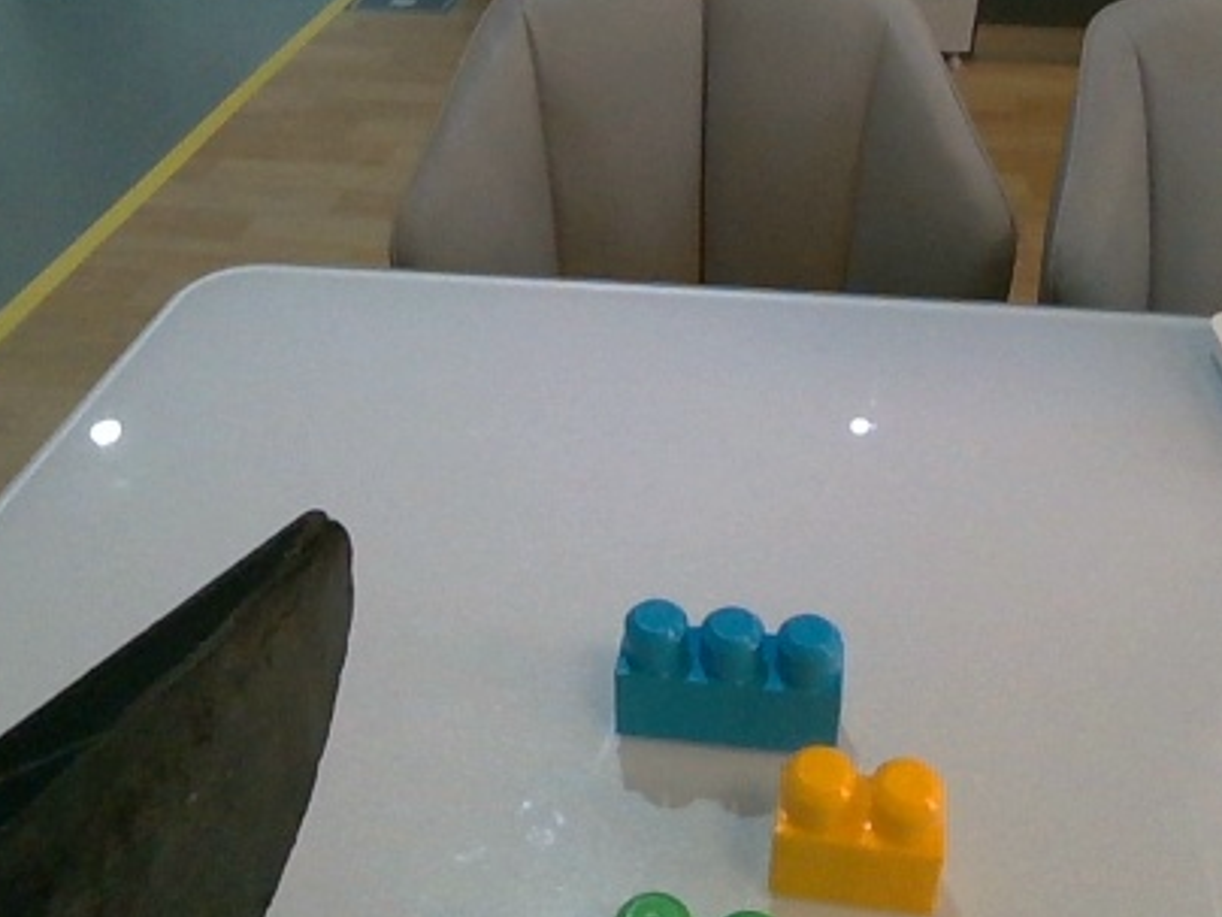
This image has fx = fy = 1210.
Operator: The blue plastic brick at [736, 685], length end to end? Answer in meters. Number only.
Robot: 0.09
